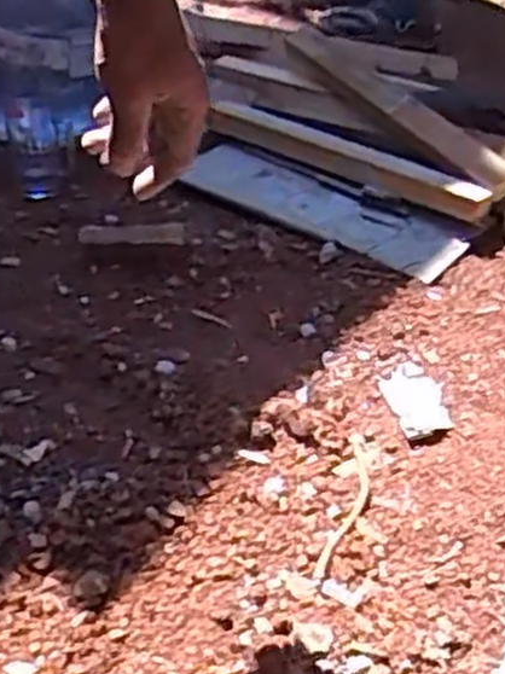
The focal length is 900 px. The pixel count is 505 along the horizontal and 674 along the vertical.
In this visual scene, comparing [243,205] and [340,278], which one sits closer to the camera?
[340,278]

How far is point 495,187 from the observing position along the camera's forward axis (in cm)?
129.4

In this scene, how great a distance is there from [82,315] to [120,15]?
61.1 cm

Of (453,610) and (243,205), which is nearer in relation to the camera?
(453,610)

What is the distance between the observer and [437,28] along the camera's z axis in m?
2.006

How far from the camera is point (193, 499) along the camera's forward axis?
0.913m

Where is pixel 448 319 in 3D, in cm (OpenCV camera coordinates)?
(25.5, -2.3, 116.0)

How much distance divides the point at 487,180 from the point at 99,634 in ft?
2.782

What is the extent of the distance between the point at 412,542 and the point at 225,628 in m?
0.199

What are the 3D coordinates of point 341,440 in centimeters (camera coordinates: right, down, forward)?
(9.5, 11.0, 95.8)

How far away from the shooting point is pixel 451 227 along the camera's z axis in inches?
51.13

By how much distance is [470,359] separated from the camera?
42.25 inches

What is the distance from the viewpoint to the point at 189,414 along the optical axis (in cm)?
98.5

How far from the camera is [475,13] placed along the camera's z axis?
2140 millimetres

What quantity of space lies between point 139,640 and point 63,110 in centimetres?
86.9

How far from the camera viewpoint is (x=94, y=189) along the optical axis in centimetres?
138.3

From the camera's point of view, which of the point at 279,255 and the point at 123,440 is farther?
the point at 279,255

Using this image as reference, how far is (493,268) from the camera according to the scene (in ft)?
4.083

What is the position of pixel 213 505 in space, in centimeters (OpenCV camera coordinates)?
(-3.9, 16.9, 90.5)

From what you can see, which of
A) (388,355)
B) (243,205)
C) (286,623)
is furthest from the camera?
(243,205)

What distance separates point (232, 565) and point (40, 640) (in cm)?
18.0

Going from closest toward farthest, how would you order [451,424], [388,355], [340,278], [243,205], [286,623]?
[286,623] → [451,424] → [388,355] → [340,278] → [243,205]

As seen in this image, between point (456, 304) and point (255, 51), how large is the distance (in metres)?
0.620
